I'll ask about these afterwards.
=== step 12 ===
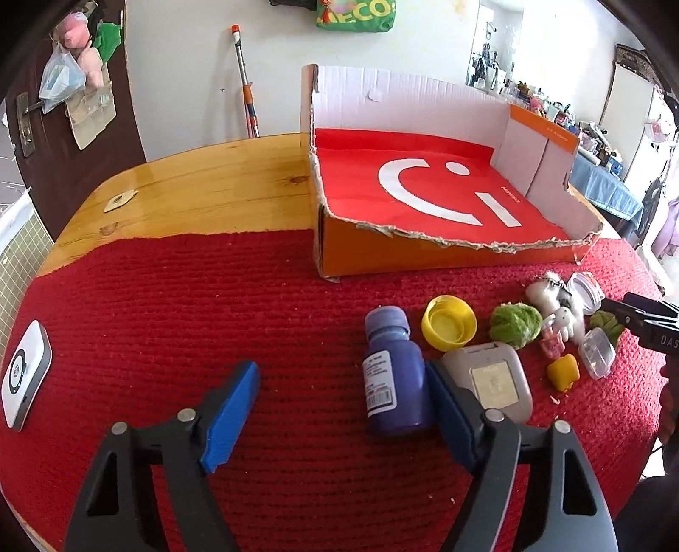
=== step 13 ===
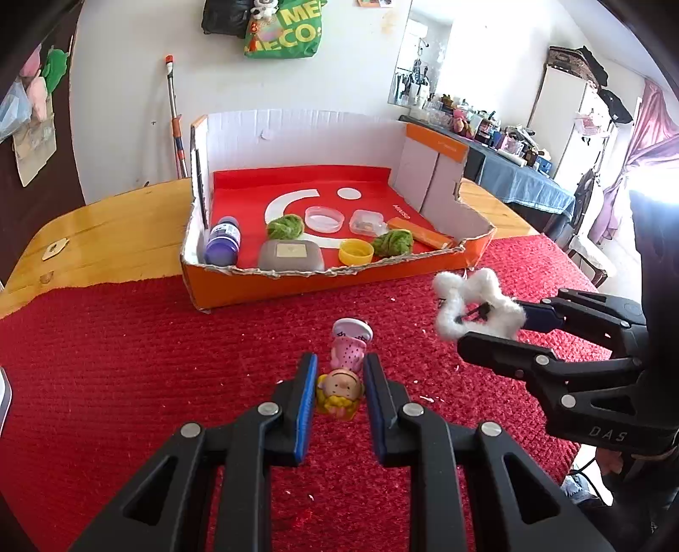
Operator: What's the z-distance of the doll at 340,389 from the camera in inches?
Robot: About 4.1 inches.
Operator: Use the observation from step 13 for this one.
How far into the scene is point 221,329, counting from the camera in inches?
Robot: 6.6 inches from the camera.
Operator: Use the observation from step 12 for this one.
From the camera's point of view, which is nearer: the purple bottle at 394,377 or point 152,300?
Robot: It looks like the purple bottle at 394,377 is nearer.
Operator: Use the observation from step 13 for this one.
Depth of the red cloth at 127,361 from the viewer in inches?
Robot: Maybe 5.2 inches.
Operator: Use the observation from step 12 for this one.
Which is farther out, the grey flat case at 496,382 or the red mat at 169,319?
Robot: The red mat is deeper.
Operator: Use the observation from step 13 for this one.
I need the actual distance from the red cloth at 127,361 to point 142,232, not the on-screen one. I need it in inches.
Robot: 7.1 inches
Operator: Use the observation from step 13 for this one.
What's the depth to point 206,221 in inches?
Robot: That's 9.6 inches.
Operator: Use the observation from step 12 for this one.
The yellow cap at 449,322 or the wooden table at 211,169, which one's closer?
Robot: That's the yellow cap.
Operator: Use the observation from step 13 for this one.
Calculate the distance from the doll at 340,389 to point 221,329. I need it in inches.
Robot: 4.2 inches
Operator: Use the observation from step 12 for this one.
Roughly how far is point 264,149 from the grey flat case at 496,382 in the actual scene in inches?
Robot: Best guess: 13.9 inches.
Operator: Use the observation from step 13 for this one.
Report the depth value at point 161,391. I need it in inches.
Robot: Around 5.0 inches.
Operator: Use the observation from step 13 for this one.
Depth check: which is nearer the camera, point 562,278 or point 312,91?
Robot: Going with point 562,278.
